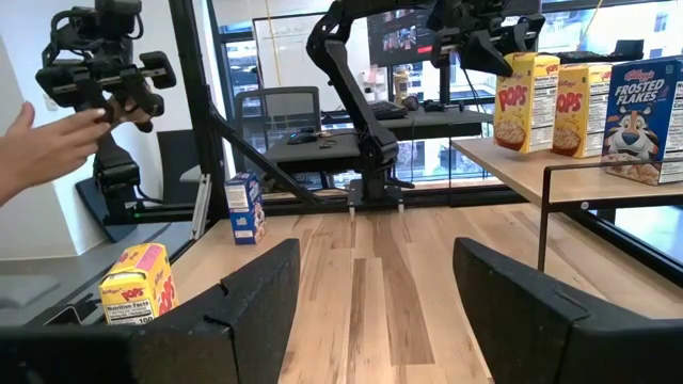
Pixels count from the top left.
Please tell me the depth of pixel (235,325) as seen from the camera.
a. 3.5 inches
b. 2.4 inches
b. 2.4 inches
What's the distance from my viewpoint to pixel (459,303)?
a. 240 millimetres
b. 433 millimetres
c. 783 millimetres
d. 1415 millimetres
b. 433 millimetres
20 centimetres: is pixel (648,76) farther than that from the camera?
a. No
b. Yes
b. Yes
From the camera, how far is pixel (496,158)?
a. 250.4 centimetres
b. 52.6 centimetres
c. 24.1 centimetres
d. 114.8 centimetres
b. 52.6 centimetres
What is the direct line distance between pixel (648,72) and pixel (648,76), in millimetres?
4 millimetres
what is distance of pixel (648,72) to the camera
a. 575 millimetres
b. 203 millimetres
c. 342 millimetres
c. 342 millimetres
